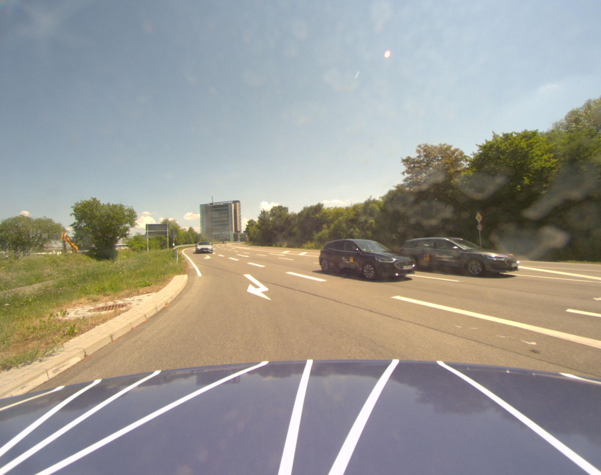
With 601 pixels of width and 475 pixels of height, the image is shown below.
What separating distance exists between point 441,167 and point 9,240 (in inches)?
2872

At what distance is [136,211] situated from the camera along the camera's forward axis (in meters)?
35.4

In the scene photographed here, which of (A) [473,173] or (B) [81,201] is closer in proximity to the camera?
(A) [473,173]

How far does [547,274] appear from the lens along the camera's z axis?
33.1 ft

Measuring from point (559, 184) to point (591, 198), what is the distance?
9.75 feet

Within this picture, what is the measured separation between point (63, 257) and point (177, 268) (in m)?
20.8

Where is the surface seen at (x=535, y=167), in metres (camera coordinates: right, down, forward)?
(16.50, -4.89, 16.97)

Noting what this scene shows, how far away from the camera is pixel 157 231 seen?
93.9 feet

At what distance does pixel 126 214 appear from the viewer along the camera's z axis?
33720 mm

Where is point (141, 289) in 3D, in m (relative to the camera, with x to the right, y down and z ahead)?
(-4.81, 1.56, 7.94)

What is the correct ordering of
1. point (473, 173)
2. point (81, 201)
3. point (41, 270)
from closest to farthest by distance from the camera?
point (41, 270)
point (473, 173)
point (81, 201)

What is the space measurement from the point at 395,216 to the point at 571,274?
18.7 m

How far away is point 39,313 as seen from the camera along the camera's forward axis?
587 centimetres

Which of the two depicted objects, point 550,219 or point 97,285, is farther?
point 550,219

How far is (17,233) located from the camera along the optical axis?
5330 cm

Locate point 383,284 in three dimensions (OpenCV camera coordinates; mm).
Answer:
(2934, 1622, 8742)

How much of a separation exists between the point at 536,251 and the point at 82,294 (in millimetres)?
24463

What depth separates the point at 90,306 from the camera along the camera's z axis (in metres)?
6.85

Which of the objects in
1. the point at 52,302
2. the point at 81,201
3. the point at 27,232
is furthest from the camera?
the point at 27,232

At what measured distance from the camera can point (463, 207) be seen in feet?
72.1

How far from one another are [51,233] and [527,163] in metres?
75.4

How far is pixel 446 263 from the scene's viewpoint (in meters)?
10.1

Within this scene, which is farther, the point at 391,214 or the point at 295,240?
the point at 295,240
